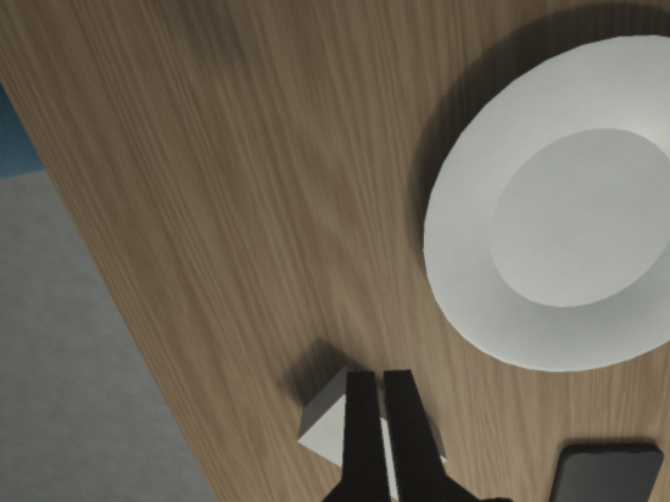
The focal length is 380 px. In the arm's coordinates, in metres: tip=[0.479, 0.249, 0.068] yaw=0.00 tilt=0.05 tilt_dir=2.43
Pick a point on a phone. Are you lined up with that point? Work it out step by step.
Phone: at (599, 498)
Going straight down, the gripper lands at: (368, 261)
Offset right in the picture ≈ 0.177 m
Offset up in the picture ≈ -0.198 m
Picture right, in the arm's axes = (cos(yaw), sin(yaw)) = (cos(0.00), sin(0.00)) = (1.000, 0.000)
Picture up, in the arm's axes = (-sin(yaw), cos(yaw)) = (0.000, 1.000)
Move = offset right * picture right + offset up * picture up = 0.177 * (1.000, 0.000) + (-0.198) * (0.000, 1.000) = (0.177, -0.198) m
New position = tip + move = (0.479, 0.249) + (0.177, -0.198) = (0.656, 0.051) m
Length of the move = sqrt(0.177^2 + (-0.198)^2) = 0.266 m
Lined up (within 0.02 m)? 0.266 >= 0.02, so no
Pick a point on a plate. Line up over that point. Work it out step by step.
Plate: at (592, 205)
Going straight down, the gripper lands at: (368, 261)
Offset right in the picture ≈ 0.125 m
Offset up in the picture ≈ 0.033 m
Picture right, in the arm's axes = (cos(yaw), sin(yaw)) = (cos(0.00), sin(0.00)) = (1.000, 0.000)
Picture up, in the arm's axes = (-sin(yaw), cos(yaw)) = (0.000, 1.000)
Move = offset right * picture right + offset up * picture up = 0.125 * (1.000, 0.000) + 0.033 * (0.000, 1.000) = (0.125, 0.033) m
New position = tip + move = (0.479, 0.249) + (0.125, 0.033) = (0.604, 0.282) m
Length of the move = sqrt(0.125^2 + 0.033^2) = 0.129 m
Lined up to begin with (within 0.02 m)? 0.129 >= 0.02, so no
